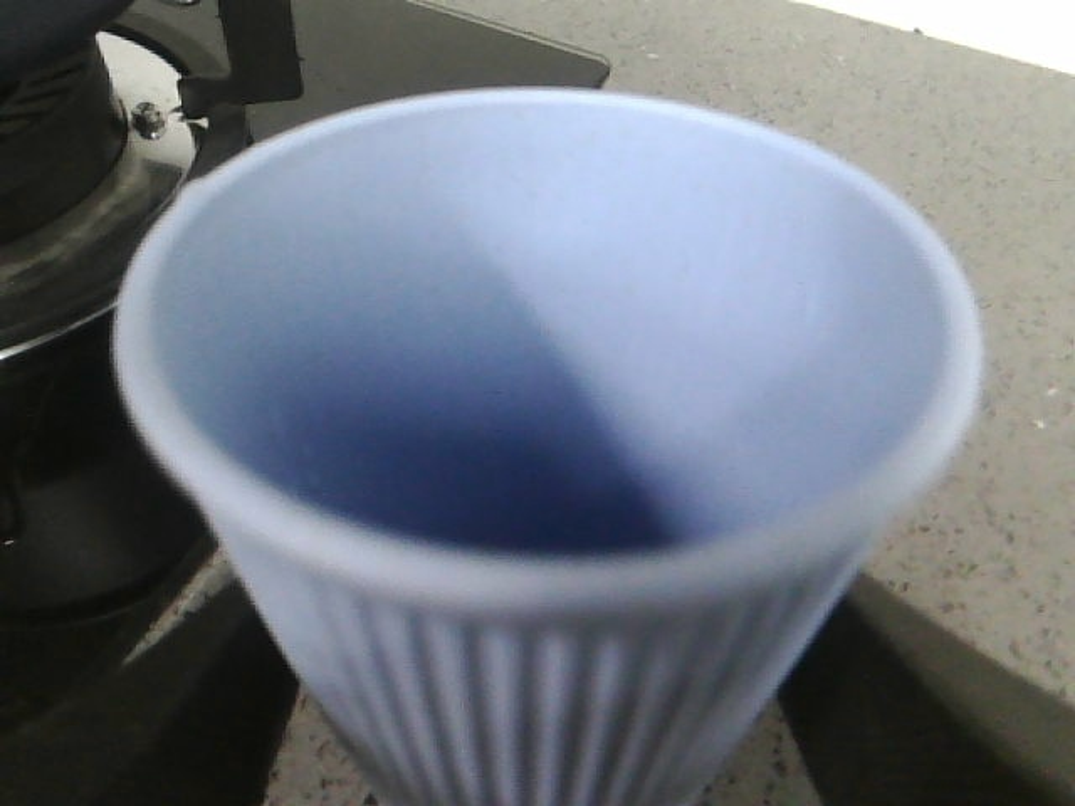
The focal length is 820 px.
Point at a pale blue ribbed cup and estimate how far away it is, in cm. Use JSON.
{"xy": [543, 393], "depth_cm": 14.5}
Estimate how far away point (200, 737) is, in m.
0.08
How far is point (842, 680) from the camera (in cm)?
9.6
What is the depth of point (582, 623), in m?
0.07
